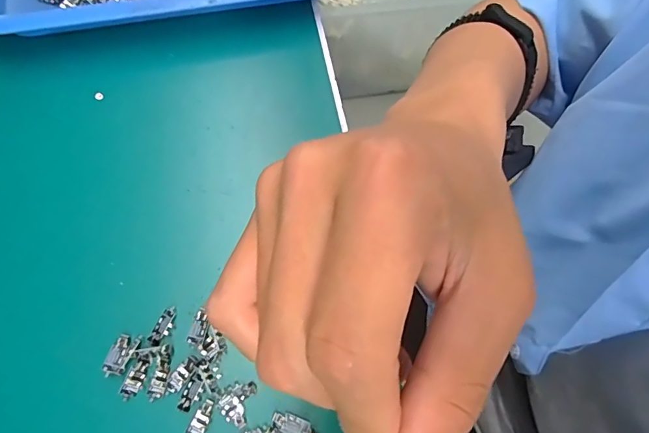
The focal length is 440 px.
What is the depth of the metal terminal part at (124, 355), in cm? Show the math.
Endpoints: (130, 335), (107, 377)
Real size ~ 3.1 cm
Size in the image = sqrt((130 - 107)**2 + (377 - 335)**2) = 48 px
Depth = focal length * real size / size in the image = 440 * 3.1 / 48 = 28.4 cm
